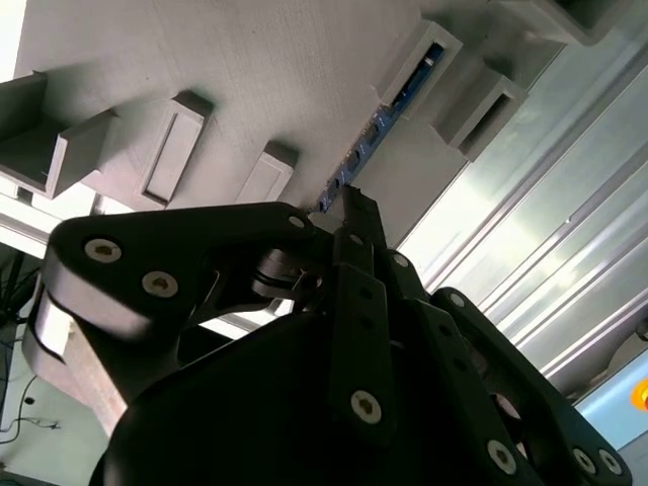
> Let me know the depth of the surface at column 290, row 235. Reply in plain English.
11.0 cm from the camera.
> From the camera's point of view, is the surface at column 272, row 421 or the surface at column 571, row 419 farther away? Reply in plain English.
My answer is the surface at column 571, row 419.
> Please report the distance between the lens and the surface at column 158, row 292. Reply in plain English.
About 7.4 cm.
